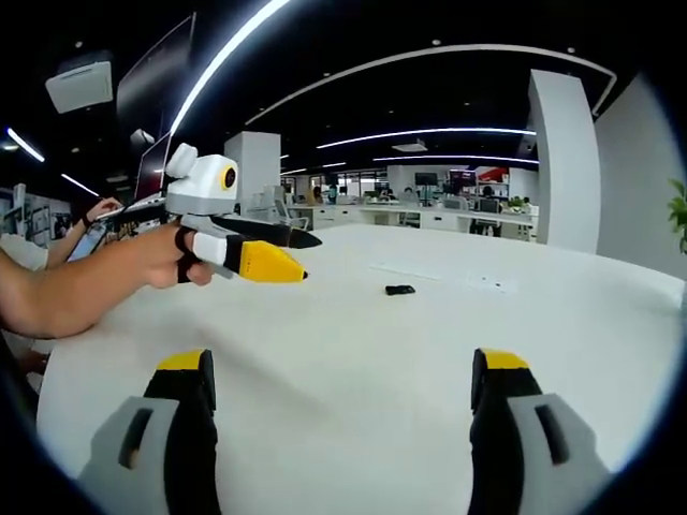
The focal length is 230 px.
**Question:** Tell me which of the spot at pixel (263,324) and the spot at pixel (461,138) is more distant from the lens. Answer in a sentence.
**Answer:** For the spot at pixel (263,324) versus the spot at pixel (461,138), the deeper object is the spot at pixel (461,138).

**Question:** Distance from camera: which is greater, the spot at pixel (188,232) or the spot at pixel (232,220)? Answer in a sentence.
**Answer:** In terms of distance to the camera, between the spot at pixel (188,232) and the spot at pixel (232,220) the larger belongs to the spot at pixel (232,220).

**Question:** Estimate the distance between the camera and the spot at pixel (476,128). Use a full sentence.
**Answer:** The distance between the camera and the spot at pixel (476,128) comes out to 330.7 centimeters.

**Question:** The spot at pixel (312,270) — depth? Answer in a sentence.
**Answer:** The camera is separated from the spot at pixel (312,270) by 41.7 centimeters.

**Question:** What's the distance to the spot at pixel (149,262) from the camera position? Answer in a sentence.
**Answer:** In camera coordinates, the spot at pixel (149,262) has a depth of 17.4 centimeters.

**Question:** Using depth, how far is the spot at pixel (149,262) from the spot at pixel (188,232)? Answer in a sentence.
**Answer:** The Euclidean distance from the spot at pixel (149,262) to the spot at pixel (188,232) measures 7.2 centimeters.

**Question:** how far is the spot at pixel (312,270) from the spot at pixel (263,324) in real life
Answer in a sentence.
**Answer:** In the real scene, the spot at pixel (263,324) and the spot at pixel (312,270) are separated by 19.1 centimeters, point to point.

